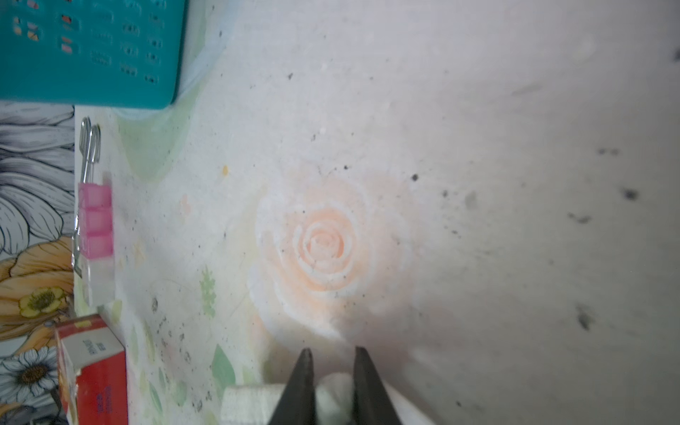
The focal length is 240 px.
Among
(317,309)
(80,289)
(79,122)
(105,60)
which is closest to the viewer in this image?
(317,309)

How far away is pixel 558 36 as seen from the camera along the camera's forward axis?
0.063 meters

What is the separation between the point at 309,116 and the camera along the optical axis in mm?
111

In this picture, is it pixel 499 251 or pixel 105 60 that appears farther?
pixel 105 60

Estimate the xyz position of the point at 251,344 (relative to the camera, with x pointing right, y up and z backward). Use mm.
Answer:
(-51, -69, -146)

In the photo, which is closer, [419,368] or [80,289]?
[419,368]

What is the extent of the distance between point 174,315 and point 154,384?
0.099 m

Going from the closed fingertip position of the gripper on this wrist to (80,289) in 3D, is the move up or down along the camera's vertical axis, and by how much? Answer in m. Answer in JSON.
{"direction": "down", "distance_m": 0.060}

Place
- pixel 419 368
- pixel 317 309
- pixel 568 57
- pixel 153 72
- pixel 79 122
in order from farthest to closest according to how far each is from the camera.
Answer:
pixel 79 122
pixel 153 72
pixel 317 309
pixel 419 368
pixel 568 57

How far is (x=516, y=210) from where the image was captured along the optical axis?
0.069m

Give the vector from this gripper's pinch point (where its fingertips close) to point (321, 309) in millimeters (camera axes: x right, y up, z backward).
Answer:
(-5, 13, -19)

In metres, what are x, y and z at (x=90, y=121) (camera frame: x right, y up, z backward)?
(-0.341, 0.136, -0.334)

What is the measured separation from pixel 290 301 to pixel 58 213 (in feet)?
1.980

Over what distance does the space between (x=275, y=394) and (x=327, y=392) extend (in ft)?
0.102

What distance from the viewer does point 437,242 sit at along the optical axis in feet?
0.269

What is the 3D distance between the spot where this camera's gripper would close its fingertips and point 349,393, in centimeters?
1.6

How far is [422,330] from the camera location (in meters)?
0.087

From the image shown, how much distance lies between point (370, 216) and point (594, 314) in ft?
0.222

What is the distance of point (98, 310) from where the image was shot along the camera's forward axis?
14.50 inches

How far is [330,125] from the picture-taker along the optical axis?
0.343 feet

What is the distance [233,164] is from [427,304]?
0.130 m

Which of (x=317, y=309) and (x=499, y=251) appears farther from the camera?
(x=317, y=309)

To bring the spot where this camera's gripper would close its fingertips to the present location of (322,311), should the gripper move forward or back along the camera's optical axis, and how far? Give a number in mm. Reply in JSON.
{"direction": "forward", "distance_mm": 18}

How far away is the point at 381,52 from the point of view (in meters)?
0.090

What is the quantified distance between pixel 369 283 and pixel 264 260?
66mm

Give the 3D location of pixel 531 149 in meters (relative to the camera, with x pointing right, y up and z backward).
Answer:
(0.055, 0.020, -0.067)

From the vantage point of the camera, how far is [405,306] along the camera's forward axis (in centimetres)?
9.0
